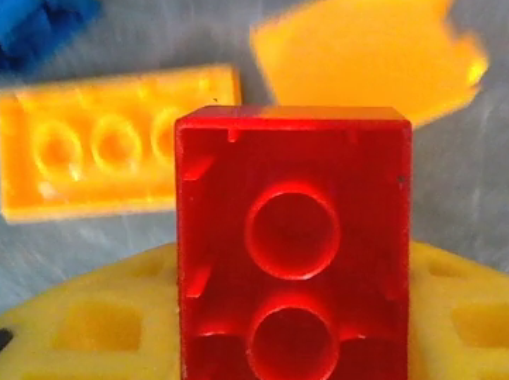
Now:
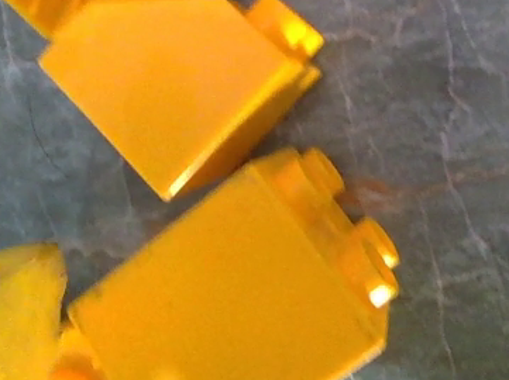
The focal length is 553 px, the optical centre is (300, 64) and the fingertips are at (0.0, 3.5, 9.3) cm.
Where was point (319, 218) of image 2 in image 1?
[447, 17]
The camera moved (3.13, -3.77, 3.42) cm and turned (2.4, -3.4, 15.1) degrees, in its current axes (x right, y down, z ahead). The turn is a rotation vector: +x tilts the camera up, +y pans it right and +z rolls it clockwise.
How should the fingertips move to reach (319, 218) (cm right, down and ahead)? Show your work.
Match in image 1: (447, 17)
Lens distortion: small
Corrected for the turn = (447, 17) rotated by (-2.4, 3.4, -15.1) degrees = (467, -2)
Shift in y = -2 - 218 = -220 px
Pixels from centre = -2 - 64 = -66 px
Depth = (focal length · move down - pixels from centre · move ahead) / shift = (553 · (-3.77) - (-66) · 3.42) / (-220) = (-2084.81 - (-225.72)) / (-220) = -1859.09 / (-220) = 8.5 cm
Right of the camera = (x - centre x) · depth / focal length = (319 - 300) · 8.5 / 553 = 0.3 cm
Down from the camera = (y - centre y) · depth / focal length = (218 - 64) · 8.5 / 553 = 2.4 cm
Offset = (right, down, depth) - fingertips = (0.3, 2.4, 8.5) - (0.0, 3.5, 9.3) = (0.3, -1.1, -0.8) cm
If I closed now, would that point be between the fingertips? maybe
